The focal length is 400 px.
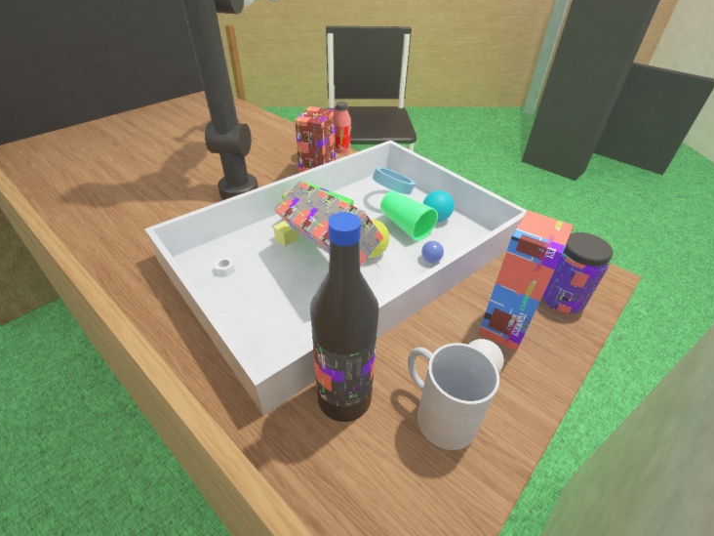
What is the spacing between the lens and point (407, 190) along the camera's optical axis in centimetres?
86.7

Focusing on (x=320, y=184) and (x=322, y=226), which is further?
(x=320, y=184)

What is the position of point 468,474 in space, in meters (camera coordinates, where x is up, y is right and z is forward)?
(-0.251, 0.136, 0.496)

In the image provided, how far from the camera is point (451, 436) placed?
1.624 feet

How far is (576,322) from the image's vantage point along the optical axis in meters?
0.677

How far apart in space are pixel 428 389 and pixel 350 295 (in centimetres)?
16.4

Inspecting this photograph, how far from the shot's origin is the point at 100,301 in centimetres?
48.2

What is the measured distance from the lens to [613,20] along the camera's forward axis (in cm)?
202.9

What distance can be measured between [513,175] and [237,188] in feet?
7.128

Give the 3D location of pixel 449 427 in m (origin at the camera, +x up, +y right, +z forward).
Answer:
(-0.188, 0.109, 0.482)

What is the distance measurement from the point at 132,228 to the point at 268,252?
304mm

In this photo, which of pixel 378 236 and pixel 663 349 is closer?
pixel 378 236

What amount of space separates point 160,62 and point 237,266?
94.6 cm

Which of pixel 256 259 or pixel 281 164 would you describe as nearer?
pixel 256 259

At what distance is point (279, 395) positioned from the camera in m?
0.545

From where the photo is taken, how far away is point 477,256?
2.389 feet

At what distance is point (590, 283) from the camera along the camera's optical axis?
63.6 cm
